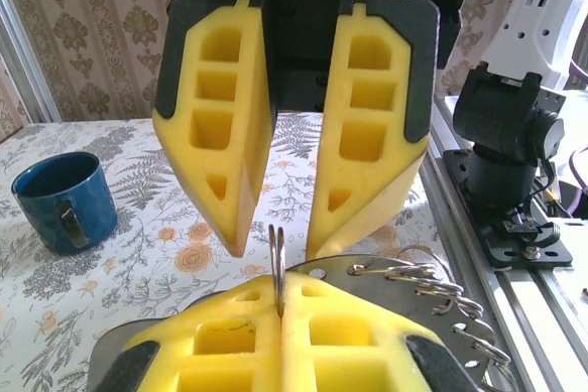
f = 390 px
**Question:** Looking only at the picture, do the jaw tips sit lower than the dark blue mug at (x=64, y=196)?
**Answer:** yes

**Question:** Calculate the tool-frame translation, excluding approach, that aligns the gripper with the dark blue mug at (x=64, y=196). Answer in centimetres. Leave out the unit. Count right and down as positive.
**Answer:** (-21.2, 13.8)

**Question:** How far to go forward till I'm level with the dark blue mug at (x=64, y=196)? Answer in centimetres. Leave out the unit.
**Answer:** 25.9

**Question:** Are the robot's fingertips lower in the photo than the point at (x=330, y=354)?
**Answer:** no

